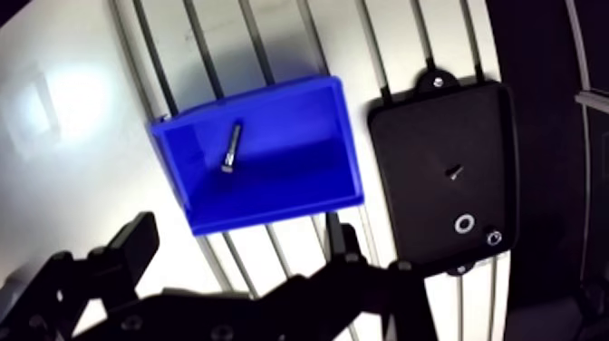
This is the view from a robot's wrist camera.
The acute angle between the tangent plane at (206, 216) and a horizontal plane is 84 deg.
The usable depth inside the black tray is 1.3 centimeters.
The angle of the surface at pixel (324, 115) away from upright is 88 deg.
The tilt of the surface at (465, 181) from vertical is 89 deg.
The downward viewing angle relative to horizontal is 69 deg.
